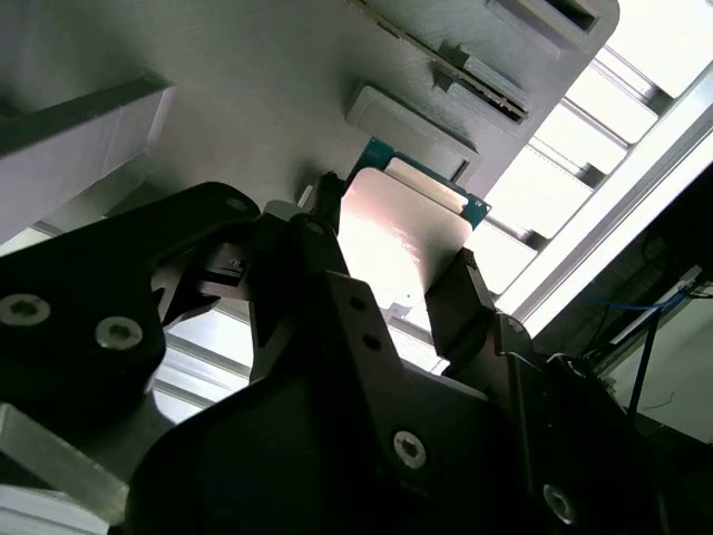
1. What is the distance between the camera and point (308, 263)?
Its depth is about 10.1 cm.
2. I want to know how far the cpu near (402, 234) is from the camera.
Somewhere near 15.3 cm.
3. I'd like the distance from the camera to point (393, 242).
Its depth is about 15.4 cm.
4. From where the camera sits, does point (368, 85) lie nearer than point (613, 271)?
Yes.
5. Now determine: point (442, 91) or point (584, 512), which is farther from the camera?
That's point (442, 91).
